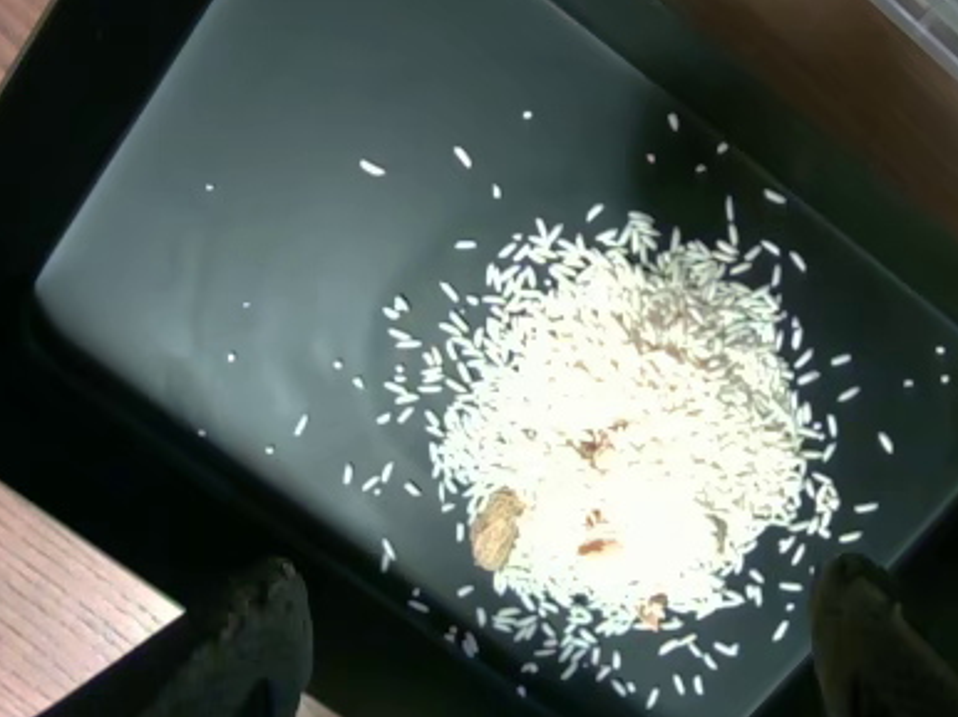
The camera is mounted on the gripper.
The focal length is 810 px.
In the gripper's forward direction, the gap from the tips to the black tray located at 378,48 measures 15.1 centimeters.
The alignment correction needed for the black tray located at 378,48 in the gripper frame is 4.5 centimeters to the left and 4.2 centimeters up.
